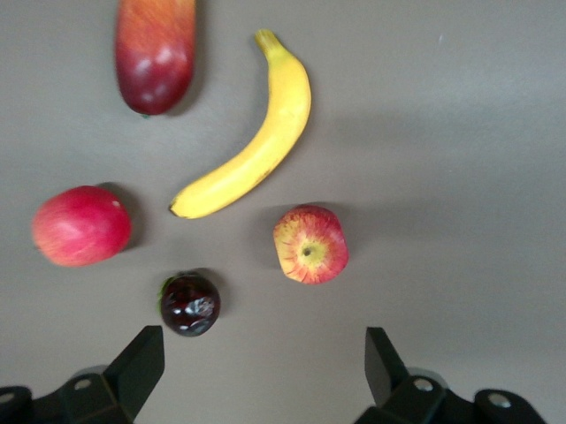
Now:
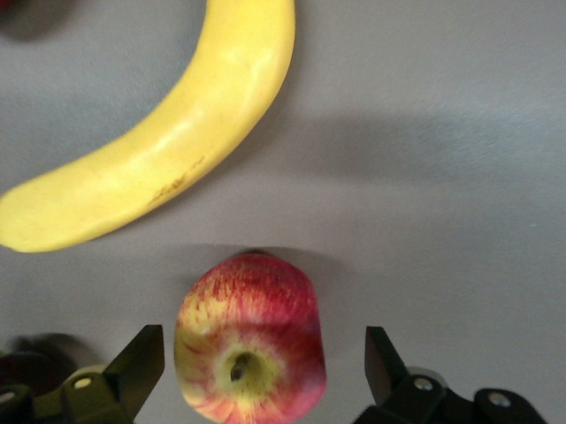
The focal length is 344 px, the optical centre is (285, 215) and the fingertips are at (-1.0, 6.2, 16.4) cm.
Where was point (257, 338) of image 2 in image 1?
[314, 235]
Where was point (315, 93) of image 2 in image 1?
[324, 110]
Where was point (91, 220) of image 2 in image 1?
[227, 196]
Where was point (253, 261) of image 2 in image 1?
[304, 207]
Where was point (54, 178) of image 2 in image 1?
[207, 178]
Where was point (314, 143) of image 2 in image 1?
[327, 140]
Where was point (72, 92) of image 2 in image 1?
[201, 137]
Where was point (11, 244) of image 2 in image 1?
[187, 214]
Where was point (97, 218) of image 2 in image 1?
[230, 194]
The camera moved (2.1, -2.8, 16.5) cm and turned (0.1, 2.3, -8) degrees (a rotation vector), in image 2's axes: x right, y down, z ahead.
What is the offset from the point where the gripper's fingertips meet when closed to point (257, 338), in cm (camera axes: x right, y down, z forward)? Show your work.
Match in image 1: (314, 235)
Lens distortion: small
With the camera's turn undone = (314, 235) rotated by (-0.1, -2.3, 8) degrees = (297, 238)
Disparity in y = 238 - 338 = -100 px
Pixels from centre = 238 - 215 = 23 px
Depth = (focal length · move down - pixels from centre · move ahead) / disparity = (344 · (-2.8) - 23 · 16.5) / (-100) = (-963.2 - 379.5) / (-100) = -1342.7 / (-100) = 13.4 cm
Right of the camera = (x - centre x) · depth / focal length = (257 - 285) · 13.4 / 344 = -1.1 cm
Down from the camera = (y - centre y) · depth / focal length = (338 - 215) · 13.4 / 344 = 4.8 cm
Offset = (right, down, depth) - fingertips = (-1.1, 4.8, 13.4) - (-1.0, 6.2, 16.4) = (-0.1, -1.4, -3.0) cm
Between the fingers? maybe
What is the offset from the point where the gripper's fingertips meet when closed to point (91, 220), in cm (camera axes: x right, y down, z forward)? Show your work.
Match in image 1: (227, 196)
Lens distortion: small
With the camera's turn undone = (227, 196) rotated by (-0.1, -2.3, 8) degrees = (216, 188)
Disparity in x = 216 - 91 = 125 px
Pixels from centre = 216 - 285 = -69 px
Depth = (focal length · move right - pixels from centre · move ahead) / disparity = (344 · 2.1 - (-69) · 16.5) / 125 = (722.4 - (-1138.5)) / 125 = 1860.9 / 125 = 14.9 cm
Right of the camera = (x - centre x) · depth / focal length = (91 - 285) · 14.9 / 344 = -8.4 cm
Down from the camera = (y - centre y) · depth / focal length = (220 - 215) · 14.9 / 344 = 0.2 cm
Offset = (right, down, depth) - fingertips = (-8.4, 0.2, 14.9) - (-1.0, 6.2, 16.4) = (-7.4, -6.0, -1.5) cm
Between the fingers? no
